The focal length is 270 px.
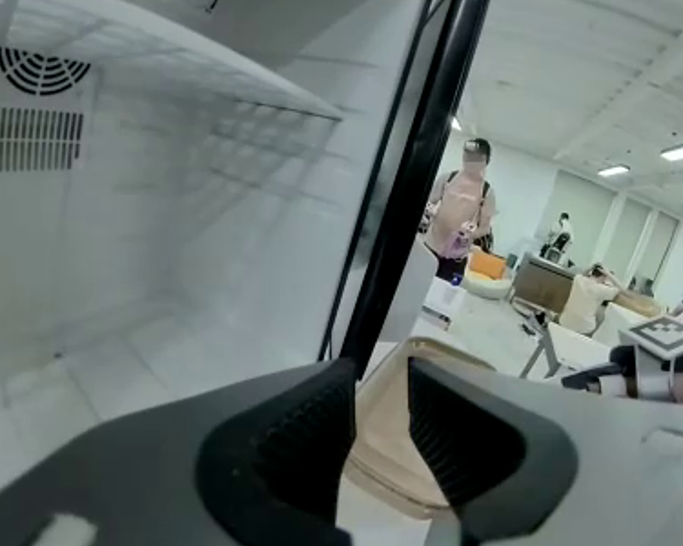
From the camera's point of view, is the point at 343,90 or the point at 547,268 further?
the point at 547,268

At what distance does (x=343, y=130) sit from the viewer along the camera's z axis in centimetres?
21.0

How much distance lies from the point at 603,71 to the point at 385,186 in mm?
3155

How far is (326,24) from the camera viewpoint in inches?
7.27

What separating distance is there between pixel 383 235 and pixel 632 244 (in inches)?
228.75

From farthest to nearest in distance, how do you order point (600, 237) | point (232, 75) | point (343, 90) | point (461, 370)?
point (600, 237) → point (343, 90) → point (232, 75) → point (461, 370)

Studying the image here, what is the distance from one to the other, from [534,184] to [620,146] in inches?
62.72

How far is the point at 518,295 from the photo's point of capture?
392.8 cm

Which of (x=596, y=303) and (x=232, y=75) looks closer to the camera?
(x=232, y=75)

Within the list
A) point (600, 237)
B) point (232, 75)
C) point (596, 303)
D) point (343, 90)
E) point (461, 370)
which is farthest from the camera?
point (600, 237)

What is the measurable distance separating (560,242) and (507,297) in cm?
137.6

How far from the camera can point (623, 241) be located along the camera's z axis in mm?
3314

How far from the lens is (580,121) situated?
2.52 m

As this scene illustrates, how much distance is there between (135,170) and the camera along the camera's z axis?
23.6 centimetres

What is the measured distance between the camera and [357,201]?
0.22m

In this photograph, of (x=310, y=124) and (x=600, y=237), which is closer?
(x=310, y=124)

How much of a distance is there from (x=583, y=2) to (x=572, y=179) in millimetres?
3659

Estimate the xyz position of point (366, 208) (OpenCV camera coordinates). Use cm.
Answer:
(2.2, -5.7, 23.6)

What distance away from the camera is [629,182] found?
3.04m

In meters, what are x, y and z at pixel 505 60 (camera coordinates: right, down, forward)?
(1.764, -2.291, 2.106)

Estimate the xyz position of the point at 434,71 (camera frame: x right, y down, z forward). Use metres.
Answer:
(0.074, -0.165, 0.179)

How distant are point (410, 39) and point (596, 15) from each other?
243.9 centimetres

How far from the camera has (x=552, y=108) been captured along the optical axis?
258.9 centimetres
